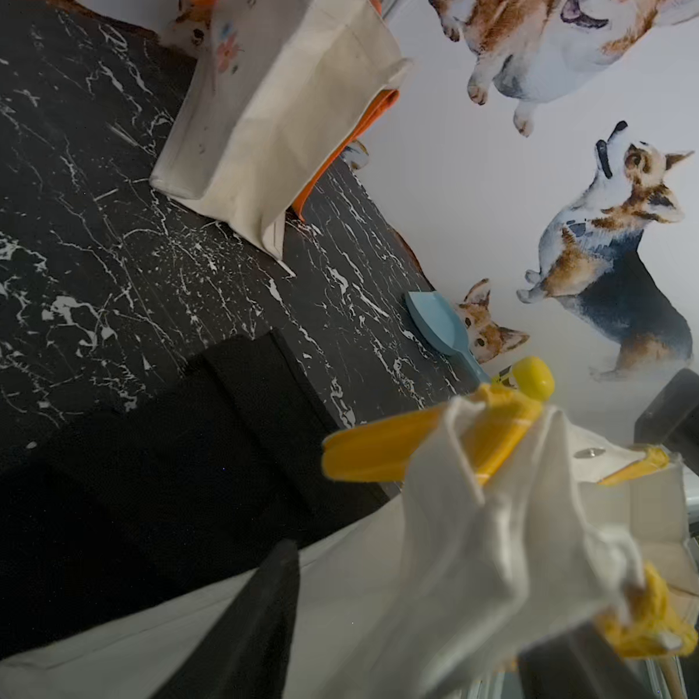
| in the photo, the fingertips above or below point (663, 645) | above |
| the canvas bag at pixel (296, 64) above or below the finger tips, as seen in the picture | above |
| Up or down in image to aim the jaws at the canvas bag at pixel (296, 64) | up |
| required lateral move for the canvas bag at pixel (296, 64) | left |
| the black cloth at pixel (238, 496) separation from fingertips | 22.9 cm |
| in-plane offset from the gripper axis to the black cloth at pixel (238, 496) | left 12.1 cm, down 13.3 cm |
